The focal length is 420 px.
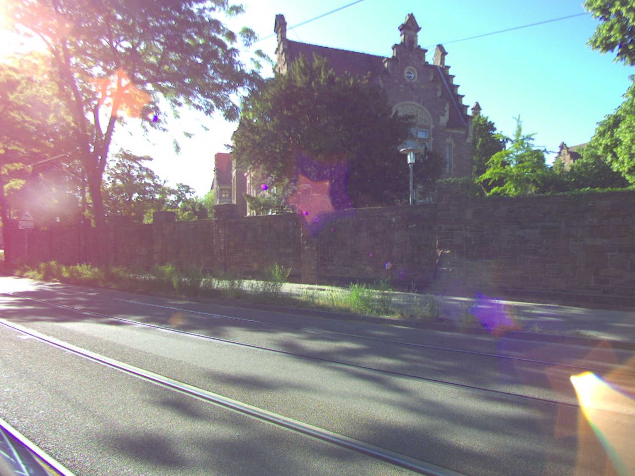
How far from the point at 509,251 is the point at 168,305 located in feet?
27.9

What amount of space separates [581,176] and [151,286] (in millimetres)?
72469

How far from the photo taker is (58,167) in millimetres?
38380

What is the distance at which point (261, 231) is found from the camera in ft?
49.8

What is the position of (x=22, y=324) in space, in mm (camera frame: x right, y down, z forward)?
(-5658, 1613, 8586)

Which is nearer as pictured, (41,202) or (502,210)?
(502,210)

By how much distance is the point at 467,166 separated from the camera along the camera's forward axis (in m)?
37.1

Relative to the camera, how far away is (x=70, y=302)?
1193cm

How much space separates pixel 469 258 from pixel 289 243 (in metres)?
6.21

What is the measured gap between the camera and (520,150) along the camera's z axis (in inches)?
1693

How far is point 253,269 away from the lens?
1538cm

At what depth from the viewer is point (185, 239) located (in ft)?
60.6

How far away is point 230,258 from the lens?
16.4m

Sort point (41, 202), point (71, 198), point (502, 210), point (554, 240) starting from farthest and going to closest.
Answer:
point (71, 198), point (41, 202), point (502, 210), point (554, 240)

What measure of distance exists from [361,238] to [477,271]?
352 cm

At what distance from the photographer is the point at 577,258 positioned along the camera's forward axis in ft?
27.6

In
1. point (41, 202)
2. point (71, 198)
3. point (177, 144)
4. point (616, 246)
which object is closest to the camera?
point (616, 246)

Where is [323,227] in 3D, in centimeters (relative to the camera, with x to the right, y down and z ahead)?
(20, -33, 1321)

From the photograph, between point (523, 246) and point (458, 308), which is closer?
point (458, 308)

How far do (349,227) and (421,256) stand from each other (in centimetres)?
256

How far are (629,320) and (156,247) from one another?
1816cm

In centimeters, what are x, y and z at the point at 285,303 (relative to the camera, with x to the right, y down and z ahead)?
(-72, 146, 980)
